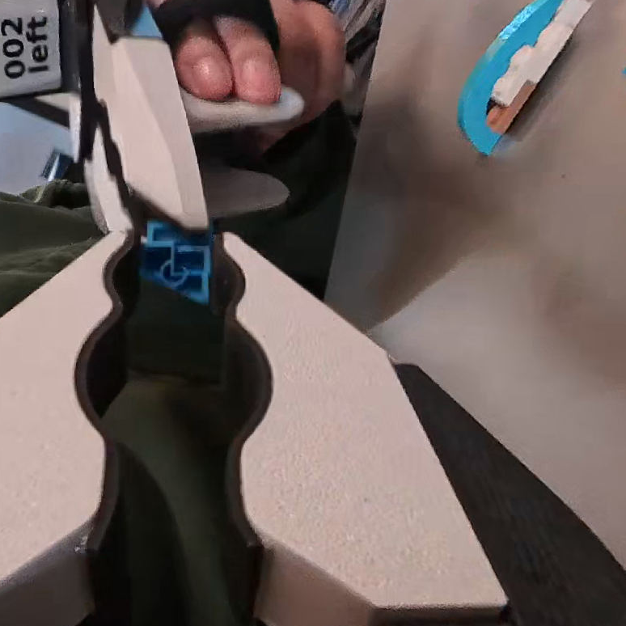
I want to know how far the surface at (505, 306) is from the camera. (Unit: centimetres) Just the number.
18.2

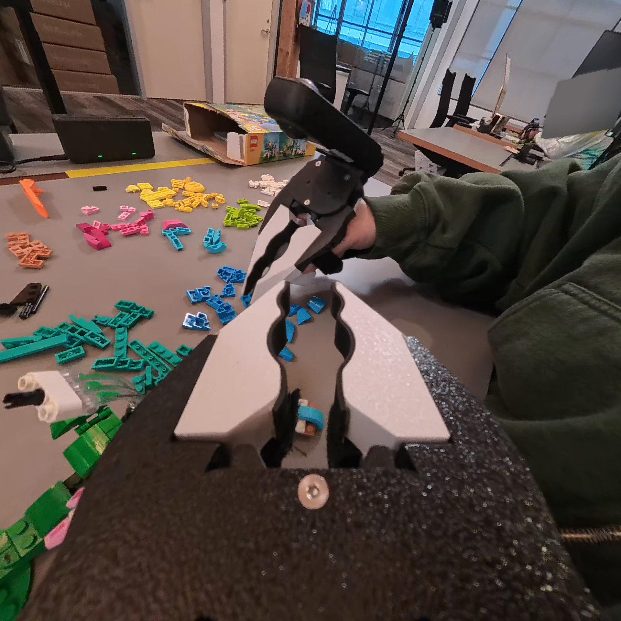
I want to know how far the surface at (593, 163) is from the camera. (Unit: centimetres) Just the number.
173.1

